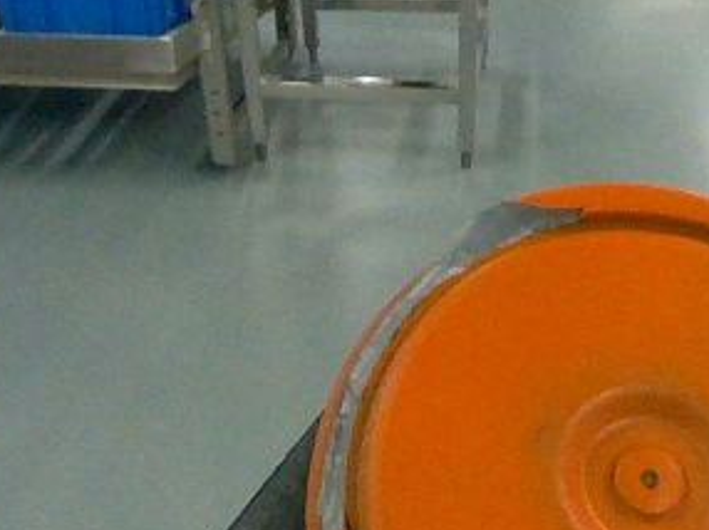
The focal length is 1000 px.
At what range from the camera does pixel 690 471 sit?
0.066m

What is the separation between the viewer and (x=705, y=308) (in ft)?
0.217

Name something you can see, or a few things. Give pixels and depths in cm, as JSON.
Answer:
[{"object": "round orange cap", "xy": [653, 471], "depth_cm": 6.6}]

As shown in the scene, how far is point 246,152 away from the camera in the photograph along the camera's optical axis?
7.699 ft

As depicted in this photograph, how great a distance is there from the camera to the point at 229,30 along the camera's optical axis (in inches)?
91.31

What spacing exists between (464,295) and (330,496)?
0.017 meters

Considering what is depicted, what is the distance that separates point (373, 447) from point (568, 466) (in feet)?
0.044

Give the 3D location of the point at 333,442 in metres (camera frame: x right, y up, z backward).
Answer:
(-0.001, -0.012, -0.072)

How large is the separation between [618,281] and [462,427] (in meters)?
0.015

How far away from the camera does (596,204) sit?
0.226ft

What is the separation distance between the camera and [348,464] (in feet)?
0.229

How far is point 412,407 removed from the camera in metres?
0.069

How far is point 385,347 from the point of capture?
0.070 meters

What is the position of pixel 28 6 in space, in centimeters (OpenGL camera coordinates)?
(-63.5, 51.1, -200.0)
